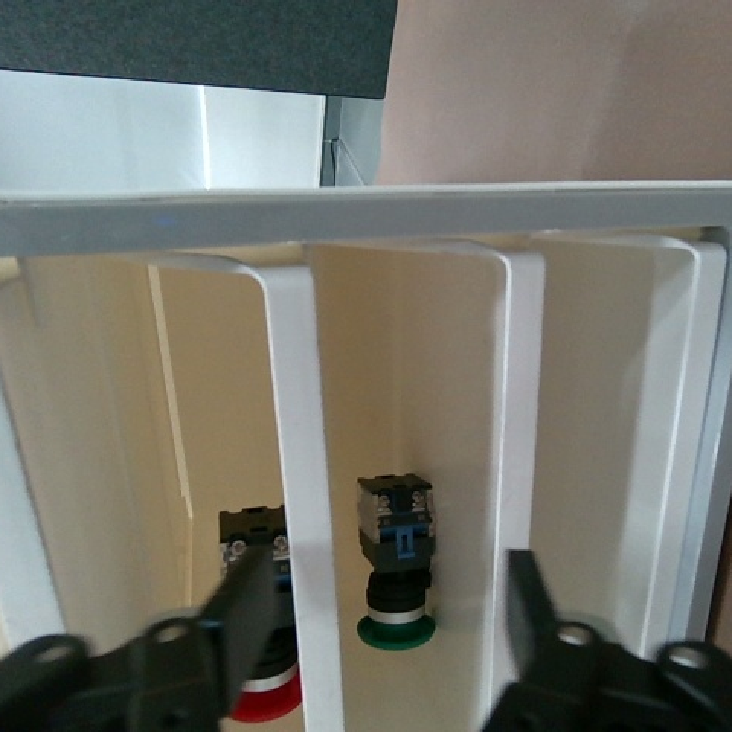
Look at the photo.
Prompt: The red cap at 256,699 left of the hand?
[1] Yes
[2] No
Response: 1

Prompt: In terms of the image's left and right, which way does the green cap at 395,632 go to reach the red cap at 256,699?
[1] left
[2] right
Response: 1

